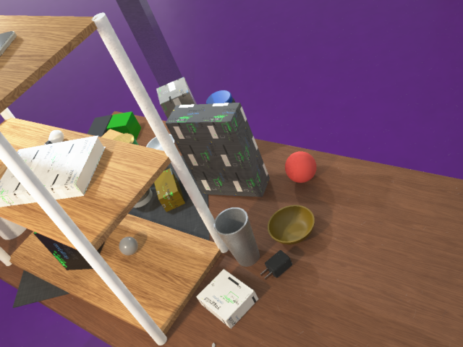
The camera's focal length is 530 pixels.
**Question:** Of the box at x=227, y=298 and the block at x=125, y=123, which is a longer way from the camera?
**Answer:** block

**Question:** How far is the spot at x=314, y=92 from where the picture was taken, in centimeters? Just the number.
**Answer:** 258.4

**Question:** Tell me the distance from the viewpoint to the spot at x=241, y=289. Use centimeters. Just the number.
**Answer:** 95.3

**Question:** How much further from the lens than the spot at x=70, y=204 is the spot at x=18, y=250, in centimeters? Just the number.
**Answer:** 37.6

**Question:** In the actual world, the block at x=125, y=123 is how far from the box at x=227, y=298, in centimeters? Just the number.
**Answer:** 65.1

